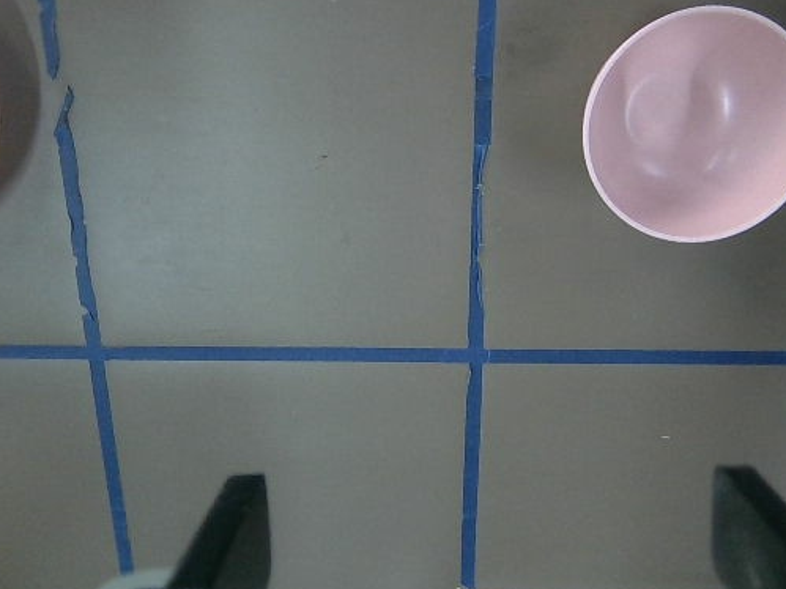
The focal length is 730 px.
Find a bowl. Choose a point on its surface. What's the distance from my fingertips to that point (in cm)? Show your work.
Where the fingertips would meet: pixel (486, 487), depth ≈ 16.0 cm
Bowl: pixel (703, 123), depth ≈ 41.2 cm
Ahead = object depth - fingertip depth = 41.2 - 16.0 = 25.2 cm
Right of the fingertips ≈ 14.1 cm
Down from the fingertips ≈ -11.5 cm
Distance = sqrt(ahead^2 + right^2 + down^2) = sqrt(25.2^2 + 14.1^2 + (-11.5)^2) = 31.1 cm
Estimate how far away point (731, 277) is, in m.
0.448
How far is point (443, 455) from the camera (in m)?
0.487
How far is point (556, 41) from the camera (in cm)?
40.7
